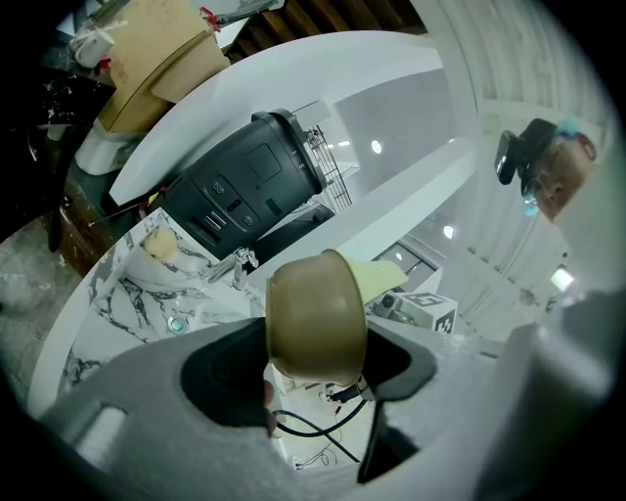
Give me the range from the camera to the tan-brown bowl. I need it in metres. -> 0.087
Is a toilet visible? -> no
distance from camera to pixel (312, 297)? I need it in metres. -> 0.091
